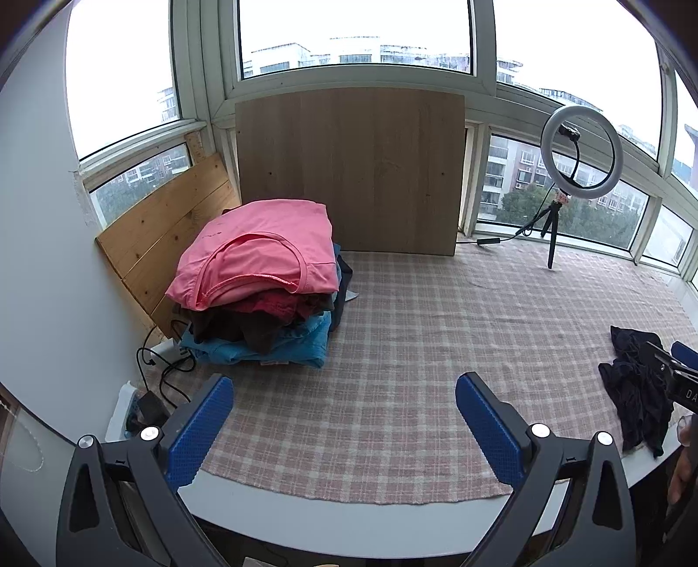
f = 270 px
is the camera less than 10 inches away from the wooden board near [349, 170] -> No.
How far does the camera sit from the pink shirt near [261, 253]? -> About 13.2 inches.
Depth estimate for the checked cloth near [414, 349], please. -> About 16.6 inches.
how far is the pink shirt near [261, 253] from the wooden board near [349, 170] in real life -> About 12.7 inches.
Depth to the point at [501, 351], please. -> About 15.8 inches.
